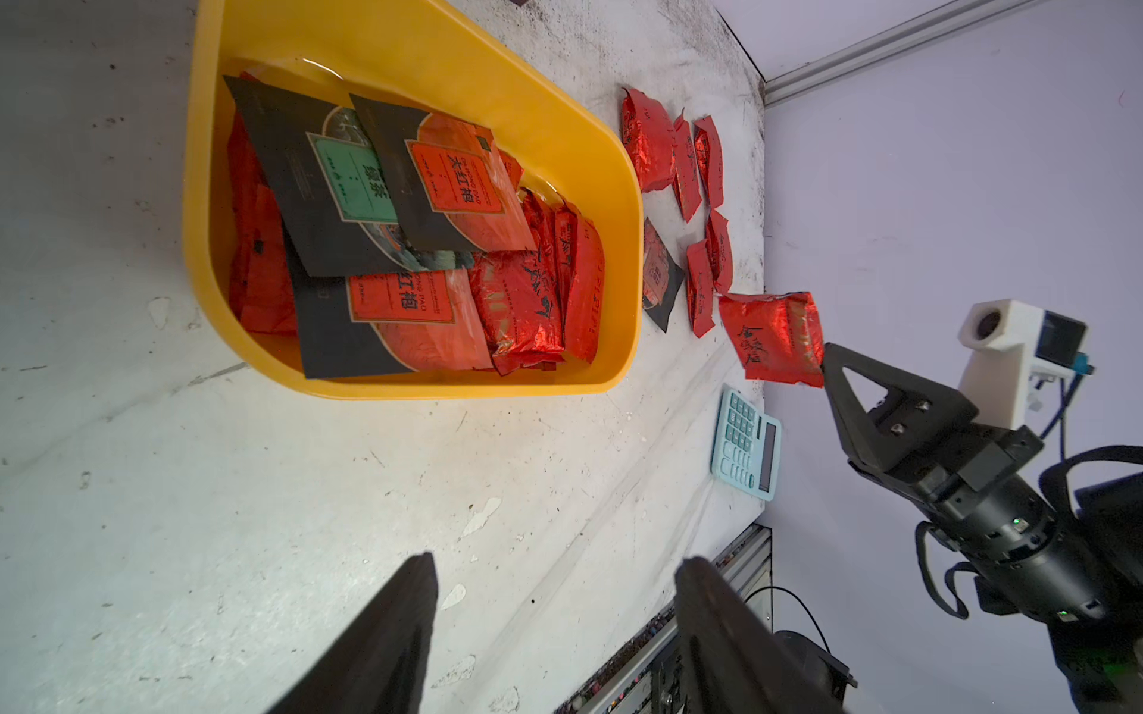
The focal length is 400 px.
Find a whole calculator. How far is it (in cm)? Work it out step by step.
Location: (745, 441)
Endpoints: (740, 490), (753, 404)
Span in the image = √((753 - 740)² + (490 - 404)²) = 87 px
Physical span ≈ 12.0 cm
Distance = focal length × physical span / span in the image = 400 × 12.0 / 87 = 55.2 cm
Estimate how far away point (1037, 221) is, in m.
0.506
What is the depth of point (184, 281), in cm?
16.4
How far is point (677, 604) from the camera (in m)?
0.102
